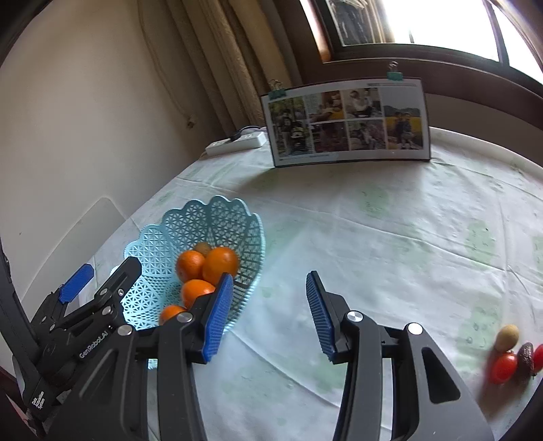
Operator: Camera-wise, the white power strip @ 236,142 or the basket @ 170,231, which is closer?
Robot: The basket is nearer the lens.
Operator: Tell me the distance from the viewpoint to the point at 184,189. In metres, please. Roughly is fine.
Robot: I'd say 0.47 metres.
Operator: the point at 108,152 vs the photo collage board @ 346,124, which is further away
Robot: The more distant is the point at 108,152.
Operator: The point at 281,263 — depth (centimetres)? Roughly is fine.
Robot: Maybe 23 centimetres.
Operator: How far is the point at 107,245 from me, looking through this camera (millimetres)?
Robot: 417 millimetres from the camera.
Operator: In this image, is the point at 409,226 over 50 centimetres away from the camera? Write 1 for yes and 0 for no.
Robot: 0
